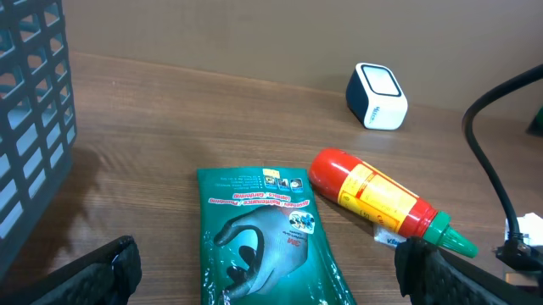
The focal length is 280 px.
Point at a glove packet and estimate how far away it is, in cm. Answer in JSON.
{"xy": [268, 263], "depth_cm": 24.5}
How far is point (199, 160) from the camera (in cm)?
36.3
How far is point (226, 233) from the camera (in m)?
0.261
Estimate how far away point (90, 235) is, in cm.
25.2
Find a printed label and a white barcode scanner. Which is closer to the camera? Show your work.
Printed label: at (372, 196), depth ≈ 29.7 cm
White barcode scanner: at (376, 97), depth ≈ 50.6 cm
Depths: 29.7 < 50.6
Closer: printed label
